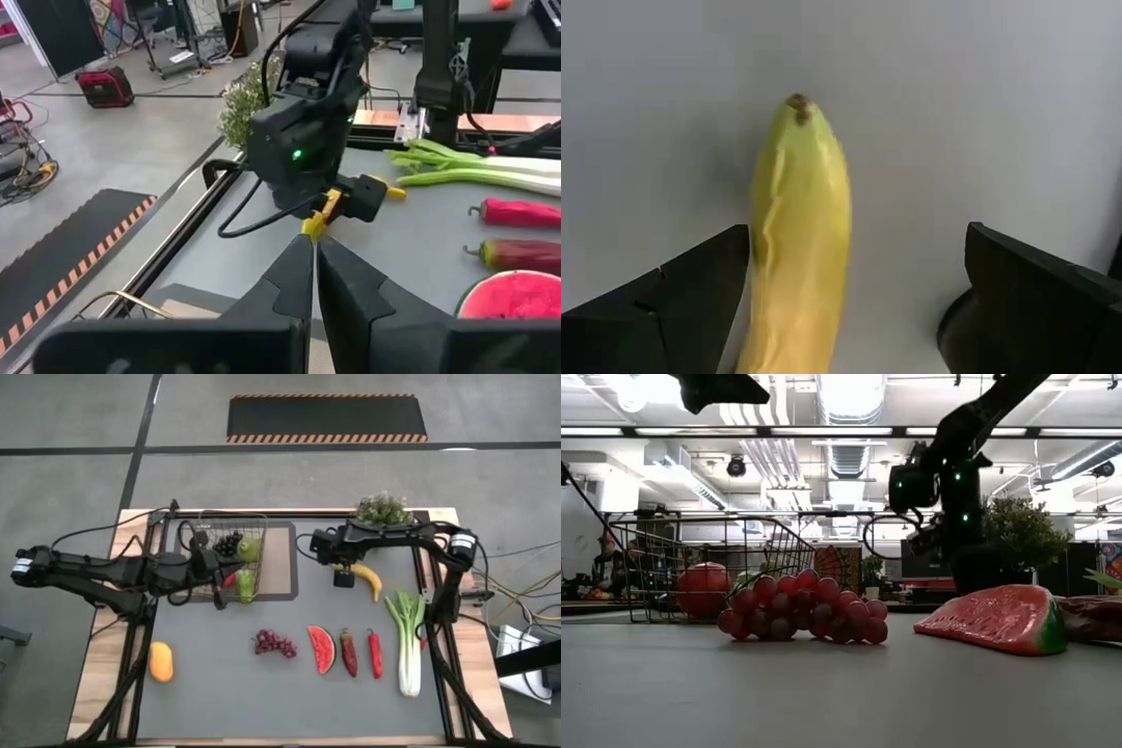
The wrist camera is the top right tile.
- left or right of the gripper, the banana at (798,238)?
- Left, as far as I can tell.
